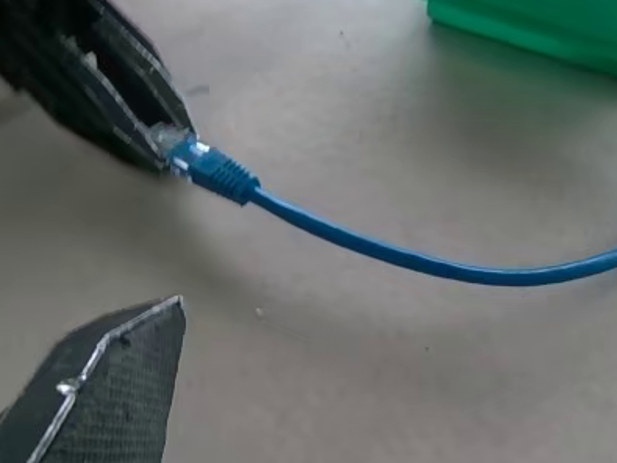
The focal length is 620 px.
Looking at this photo, what's the depth of point (381,19)? Use cm.
26.8 cm
So how far away from us is point (16,86) in this picture? Use cm.
22.4 cm
point (289,271) further than 30 cm from cam
Reply YES or NO.
NO
Farther one, point (397,82) or point (283,179)?
point (397,82)
Work out how far point (392,313) is from the camera's viewpoint. Use cm.
17.2 cm
What's the distance between point (178,3) and point (381,19)? Use cm.
9.0 cm
